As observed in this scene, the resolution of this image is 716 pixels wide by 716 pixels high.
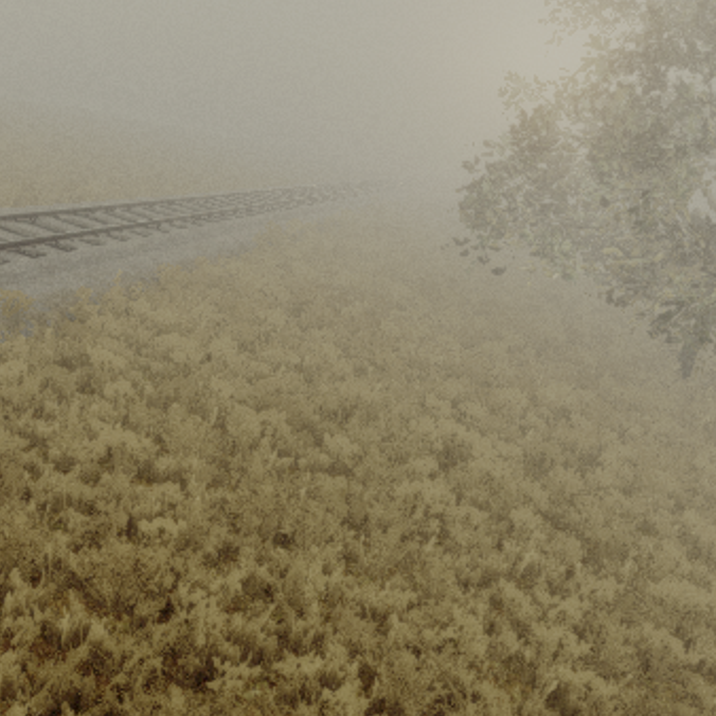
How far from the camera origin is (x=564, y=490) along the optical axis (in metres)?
10.7

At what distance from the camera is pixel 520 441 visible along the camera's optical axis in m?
12.1

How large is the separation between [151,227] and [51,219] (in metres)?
2.73

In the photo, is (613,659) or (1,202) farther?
(1,202)

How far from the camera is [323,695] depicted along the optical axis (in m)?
5.77

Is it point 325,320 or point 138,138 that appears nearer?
point 325,320

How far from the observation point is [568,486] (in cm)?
1051

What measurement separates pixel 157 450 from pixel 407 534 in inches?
134

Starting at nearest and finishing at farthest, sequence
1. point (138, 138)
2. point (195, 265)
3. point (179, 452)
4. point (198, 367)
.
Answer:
point (179, 452), point (198, 367), point (195, 265), point (138, 138)

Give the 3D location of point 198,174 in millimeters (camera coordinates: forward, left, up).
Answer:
(31576, 7854, 9035)

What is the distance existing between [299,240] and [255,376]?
43.1 ft

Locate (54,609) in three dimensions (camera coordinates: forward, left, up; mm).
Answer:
(6126, 2734, -2199)

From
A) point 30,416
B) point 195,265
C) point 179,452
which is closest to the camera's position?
point 30,416

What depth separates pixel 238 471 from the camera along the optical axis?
8.73m

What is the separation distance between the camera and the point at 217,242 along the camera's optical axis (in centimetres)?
1921

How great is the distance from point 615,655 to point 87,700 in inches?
199

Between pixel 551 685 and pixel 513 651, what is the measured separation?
0.48 meters

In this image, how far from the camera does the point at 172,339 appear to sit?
37.1ft

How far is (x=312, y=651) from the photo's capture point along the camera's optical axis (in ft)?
20.2

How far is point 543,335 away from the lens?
19739mm

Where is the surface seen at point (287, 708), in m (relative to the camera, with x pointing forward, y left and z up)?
(5.55, 0.58, -2.62)

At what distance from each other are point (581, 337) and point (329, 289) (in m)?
7.62

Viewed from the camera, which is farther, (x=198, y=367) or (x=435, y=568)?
(x=198, y=367)
